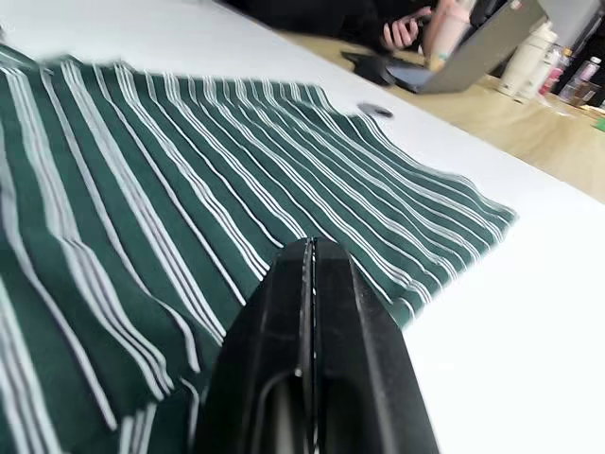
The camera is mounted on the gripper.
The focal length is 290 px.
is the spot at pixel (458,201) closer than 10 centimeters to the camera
Nope.
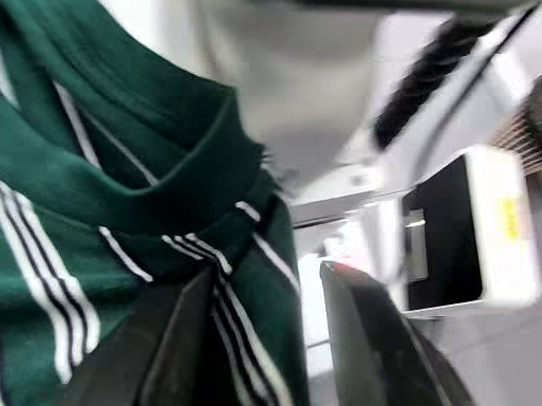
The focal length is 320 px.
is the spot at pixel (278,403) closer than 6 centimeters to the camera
Nope.
